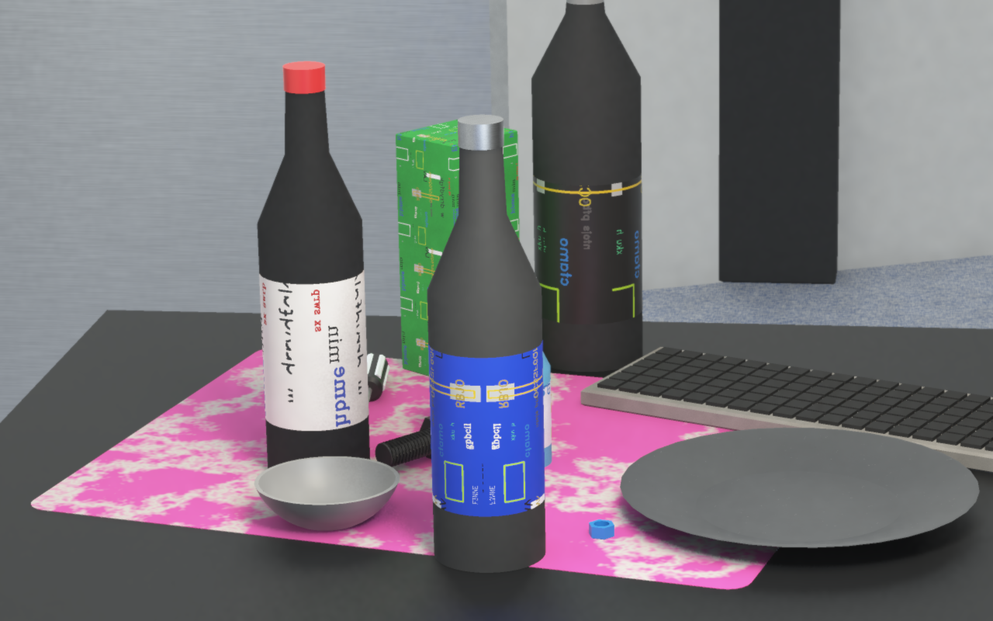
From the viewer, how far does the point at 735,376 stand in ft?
7.793

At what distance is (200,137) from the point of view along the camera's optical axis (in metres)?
4.173

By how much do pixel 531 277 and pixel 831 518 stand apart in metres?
0.287

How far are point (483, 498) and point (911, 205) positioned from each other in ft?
11.913

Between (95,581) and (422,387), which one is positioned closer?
(95,581)

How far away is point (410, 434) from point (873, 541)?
38.7cm

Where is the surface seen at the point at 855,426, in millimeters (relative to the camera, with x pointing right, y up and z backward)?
(267, -86, -2253)

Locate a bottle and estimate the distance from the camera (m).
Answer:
[486,375], 1.986 m

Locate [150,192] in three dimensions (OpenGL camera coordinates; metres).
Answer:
(-0.480, 0.163, -4.206)

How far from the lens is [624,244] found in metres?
2.432

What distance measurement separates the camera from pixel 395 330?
2576mm

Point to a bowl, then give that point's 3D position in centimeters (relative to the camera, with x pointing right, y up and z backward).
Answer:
(327, 490), at (-12.0, -12.9, -216.1)

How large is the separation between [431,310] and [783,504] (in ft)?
1.015

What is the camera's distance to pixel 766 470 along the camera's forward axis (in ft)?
7.206

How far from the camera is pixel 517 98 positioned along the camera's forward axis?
17.296 feet

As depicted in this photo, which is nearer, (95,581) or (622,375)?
(95,581)

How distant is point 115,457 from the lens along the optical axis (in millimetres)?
2268

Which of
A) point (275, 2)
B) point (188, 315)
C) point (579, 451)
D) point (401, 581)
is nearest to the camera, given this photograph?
point (401, 581)

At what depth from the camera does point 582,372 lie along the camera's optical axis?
8.036 feet
